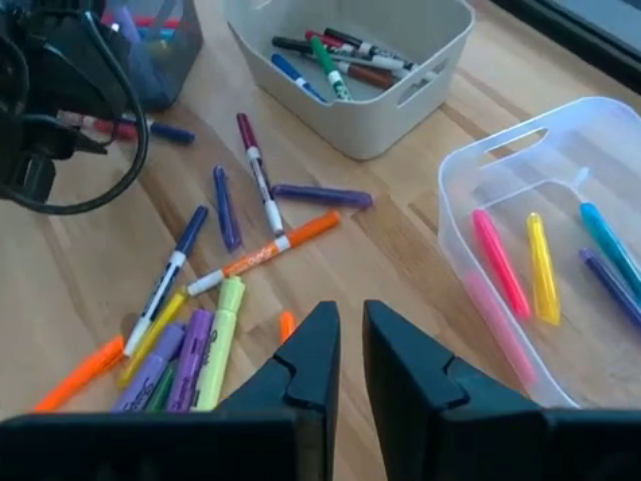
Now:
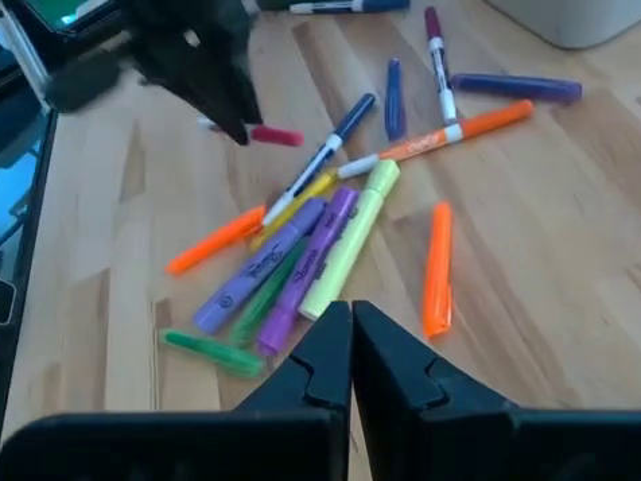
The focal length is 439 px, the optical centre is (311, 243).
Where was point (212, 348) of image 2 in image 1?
out of view
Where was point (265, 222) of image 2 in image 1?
[128, 351]
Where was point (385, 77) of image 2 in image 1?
[214, 186]
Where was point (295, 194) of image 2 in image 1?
[151, 318]
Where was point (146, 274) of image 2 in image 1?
out of view
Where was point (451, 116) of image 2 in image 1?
[279, 227]
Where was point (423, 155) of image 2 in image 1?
[261, 265]
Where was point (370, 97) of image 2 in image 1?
[204, 210]
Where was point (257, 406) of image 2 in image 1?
on the gripper
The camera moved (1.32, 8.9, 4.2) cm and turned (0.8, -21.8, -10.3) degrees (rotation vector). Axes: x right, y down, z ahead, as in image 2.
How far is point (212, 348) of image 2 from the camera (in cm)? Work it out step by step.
Match in image 1: out of view, so can't triangulate
Depth by eye ≈ 28.1 cm
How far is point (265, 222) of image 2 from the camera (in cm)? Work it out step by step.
Match in image 1: (128, 351)
Lens distortion: small
Without the rotation = (128, 351) rotated by (-0.8, 21.8, 10.3) degrees = (288, 331)
Parallax in y = 331 - 222 = 109 px
Pixels from centre = 331 - 243 = 88 px
Depth = (focal length × move down - pixels from centre × move ahead) / parallax = (439 × 8.9 - 88 × 4.2) / 109 = (3907.1 - 369.6) / 109 = 3537.5 / 109 = 32.5 cm
